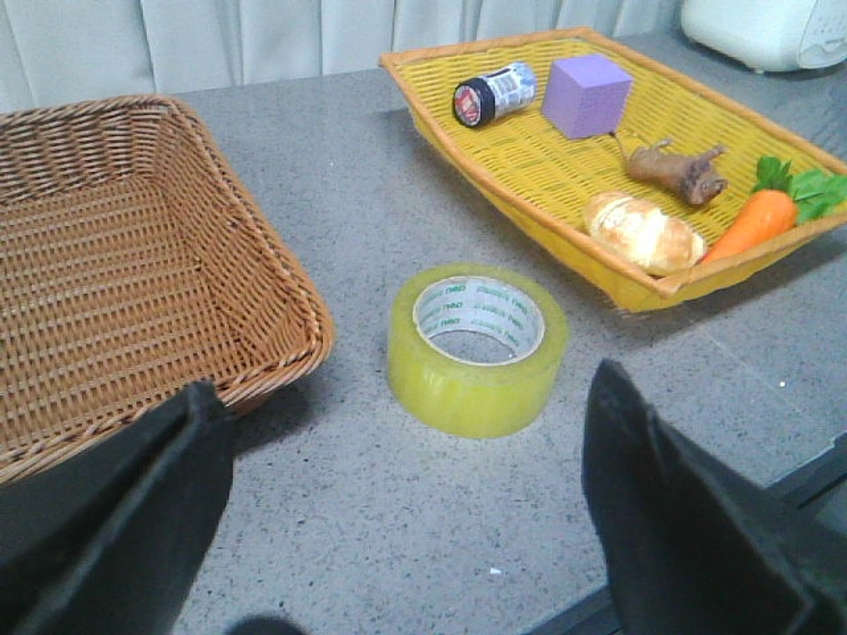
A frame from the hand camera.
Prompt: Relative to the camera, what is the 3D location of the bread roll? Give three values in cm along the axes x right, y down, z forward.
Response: 15.1, -4.6, 47.7

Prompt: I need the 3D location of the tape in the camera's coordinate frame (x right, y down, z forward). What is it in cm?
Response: 3.8, 3.5, 46.1

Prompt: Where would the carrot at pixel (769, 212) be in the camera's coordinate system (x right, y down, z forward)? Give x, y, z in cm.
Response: 27.7, -6.1, 52.4

